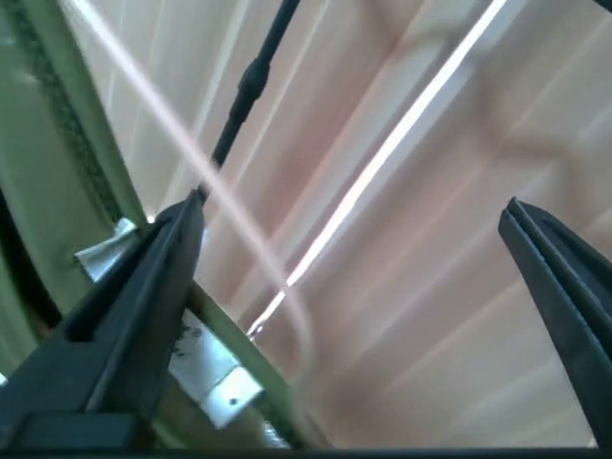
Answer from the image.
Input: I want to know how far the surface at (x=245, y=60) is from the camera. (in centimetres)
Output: 75.5 centimetres
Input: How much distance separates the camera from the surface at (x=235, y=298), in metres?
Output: 1.034 metres
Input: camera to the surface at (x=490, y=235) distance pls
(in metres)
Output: 0.580 metres
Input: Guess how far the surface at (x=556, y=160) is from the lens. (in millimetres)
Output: 485 millimetres
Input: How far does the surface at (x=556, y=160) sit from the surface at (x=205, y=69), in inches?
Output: 26.1 inches
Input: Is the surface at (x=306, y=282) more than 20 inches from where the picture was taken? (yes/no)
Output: yes
